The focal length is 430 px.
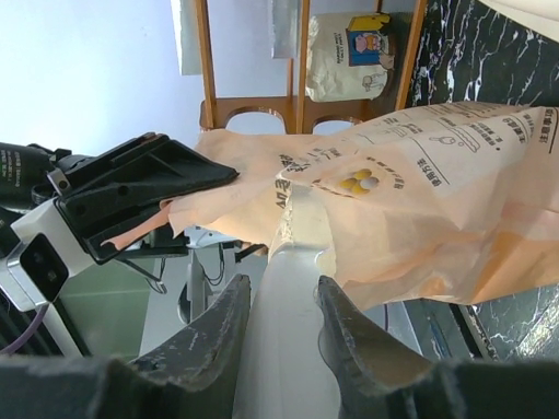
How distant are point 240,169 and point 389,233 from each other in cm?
16.8

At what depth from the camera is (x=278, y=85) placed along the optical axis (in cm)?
87.4

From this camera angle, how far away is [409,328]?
2.142ft

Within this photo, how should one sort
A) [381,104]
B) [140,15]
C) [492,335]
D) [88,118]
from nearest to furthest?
1. [492,335]
2. [381,104]
3. [140,15]
4. [88,118]

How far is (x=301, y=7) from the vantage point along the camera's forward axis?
0.557m

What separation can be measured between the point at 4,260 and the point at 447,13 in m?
0.503

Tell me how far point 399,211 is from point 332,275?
0.173 feet

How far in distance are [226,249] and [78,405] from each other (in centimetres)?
106.5

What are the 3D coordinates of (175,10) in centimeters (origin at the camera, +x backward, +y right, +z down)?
(-60.0, -14.2, -27.2)

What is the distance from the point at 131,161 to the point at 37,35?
0.595 m

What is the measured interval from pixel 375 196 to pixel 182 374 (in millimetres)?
147

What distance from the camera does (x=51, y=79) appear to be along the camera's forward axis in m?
0.823

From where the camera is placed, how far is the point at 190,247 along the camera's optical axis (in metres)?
0.699

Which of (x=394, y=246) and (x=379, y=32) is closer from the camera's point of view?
(x=394, y=246)

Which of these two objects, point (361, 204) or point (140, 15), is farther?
point (140, 15)

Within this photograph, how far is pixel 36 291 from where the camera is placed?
0.952 feet

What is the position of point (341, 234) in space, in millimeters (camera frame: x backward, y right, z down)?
(-184, 27, 11)

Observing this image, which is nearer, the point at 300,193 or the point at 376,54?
the point at 300,193

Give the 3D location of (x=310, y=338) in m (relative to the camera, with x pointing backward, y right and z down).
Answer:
(-0.116, 0.008, 0.035)

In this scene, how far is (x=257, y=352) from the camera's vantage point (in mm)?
110

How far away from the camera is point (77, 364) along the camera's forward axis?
0.034m

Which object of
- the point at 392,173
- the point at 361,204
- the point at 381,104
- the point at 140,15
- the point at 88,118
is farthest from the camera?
the point at 88,118

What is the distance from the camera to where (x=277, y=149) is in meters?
0.355
